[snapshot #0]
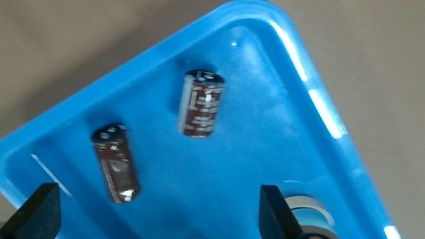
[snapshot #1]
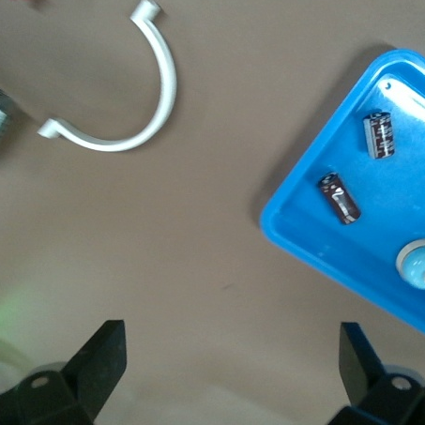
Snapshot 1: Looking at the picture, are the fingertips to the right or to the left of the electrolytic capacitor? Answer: left
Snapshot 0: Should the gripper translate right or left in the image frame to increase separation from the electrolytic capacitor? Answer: right
